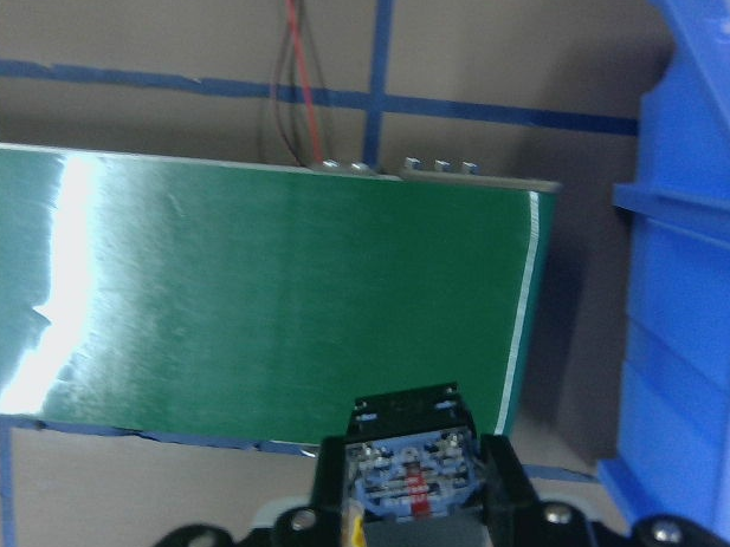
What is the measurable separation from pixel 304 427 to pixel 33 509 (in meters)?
0.25

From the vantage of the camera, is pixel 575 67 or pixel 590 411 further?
pixel 590 411

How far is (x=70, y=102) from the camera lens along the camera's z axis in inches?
13.18

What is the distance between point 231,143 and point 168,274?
0.10 metres

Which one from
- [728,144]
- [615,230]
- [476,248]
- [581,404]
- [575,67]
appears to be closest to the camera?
[728,144]

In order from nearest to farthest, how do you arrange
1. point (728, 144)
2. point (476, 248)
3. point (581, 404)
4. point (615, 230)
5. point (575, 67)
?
point (728, 144)
point (476, 248)
point (575, 67)
point (615, 230)
point (581, 404)

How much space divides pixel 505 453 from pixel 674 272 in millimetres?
197

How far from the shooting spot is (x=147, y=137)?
339mm

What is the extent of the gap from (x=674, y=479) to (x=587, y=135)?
20.0 centimetres

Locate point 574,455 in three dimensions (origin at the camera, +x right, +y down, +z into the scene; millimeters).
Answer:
(146, 127, 383)

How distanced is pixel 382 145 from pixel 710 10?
179 millimetres

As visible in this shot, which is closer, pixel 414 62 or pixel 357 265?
pixel 357 265

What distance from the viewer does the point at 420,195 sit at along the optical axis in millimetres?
272

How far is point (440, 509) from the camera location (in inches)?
5.60

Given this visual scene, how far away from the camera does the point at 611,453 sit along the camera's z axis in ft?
1.25

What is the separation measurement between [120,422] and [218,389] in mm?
58

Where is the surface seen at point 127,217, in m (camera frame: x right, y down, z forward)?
(-0.120, -0.028, 0.279)

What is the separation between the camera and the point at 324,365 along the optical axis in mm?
294

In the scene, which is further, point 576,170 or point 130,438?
point 130,438

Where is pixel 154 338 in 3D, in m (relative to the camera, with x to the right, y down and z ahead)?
(-0.111, 0.034, 0.293)

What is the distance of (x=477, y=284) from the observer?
0.28 m

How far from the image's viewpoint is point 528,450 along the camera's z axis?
38.3 cm

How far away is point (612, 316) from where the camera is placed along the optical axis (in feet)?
1.17
